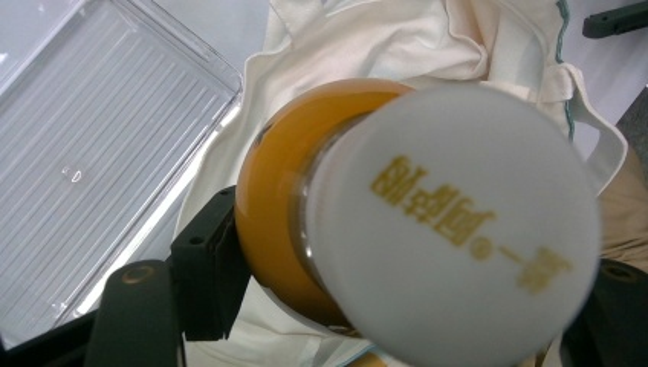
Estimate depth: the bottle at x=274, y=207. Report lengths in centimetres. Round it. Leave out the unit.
8
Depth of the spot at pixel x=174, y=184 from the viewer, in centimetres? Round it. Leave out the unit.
27
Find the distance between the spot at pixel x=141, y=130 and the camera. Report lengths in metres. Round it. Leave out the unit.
0.26
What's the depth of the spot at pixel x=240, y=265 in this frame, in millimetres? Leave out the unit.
89
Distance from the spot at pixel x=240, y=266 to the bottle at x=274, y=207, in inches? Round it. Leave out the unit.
1
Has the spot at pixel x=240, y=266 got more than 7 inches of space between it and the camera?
no
